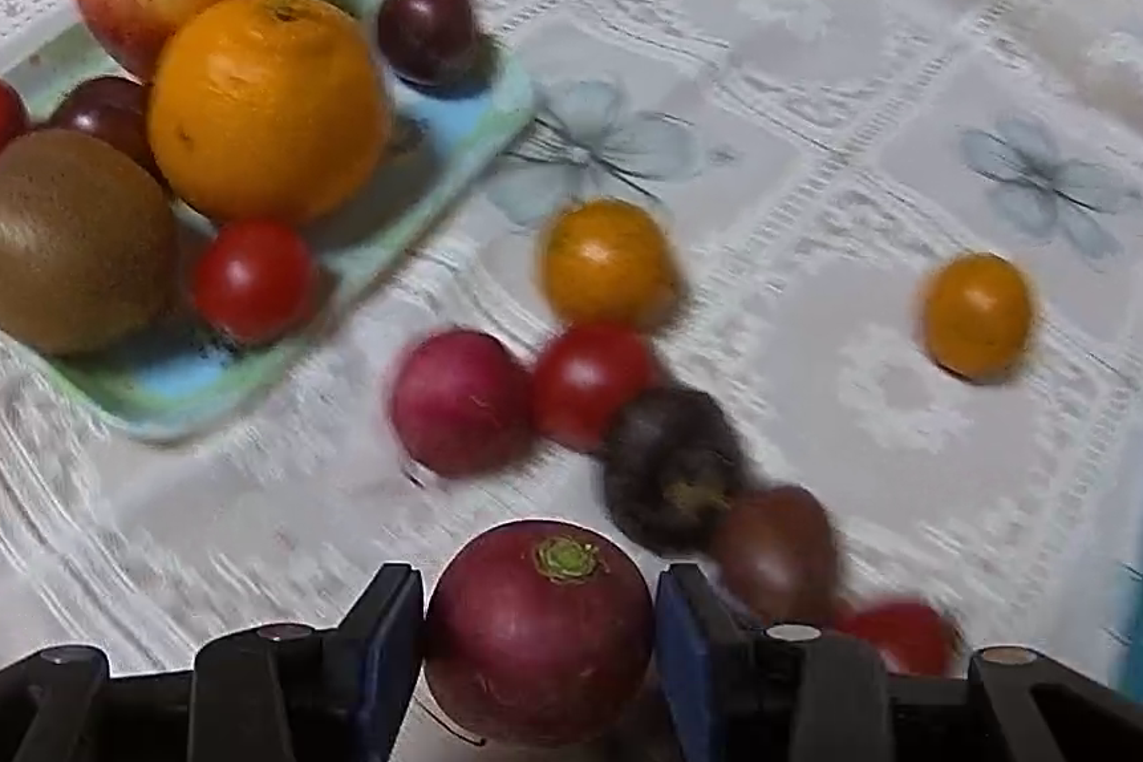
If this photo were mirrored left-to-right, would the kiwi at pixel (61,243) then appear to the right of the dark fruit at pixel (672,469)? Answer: Yes.
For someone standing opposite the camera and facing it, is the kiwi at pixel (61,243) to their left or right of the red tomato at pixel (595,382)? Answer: Right.
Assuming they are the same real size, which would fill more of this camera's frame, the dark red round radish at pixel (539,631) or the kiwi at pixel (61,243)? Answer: The dark red round radish.
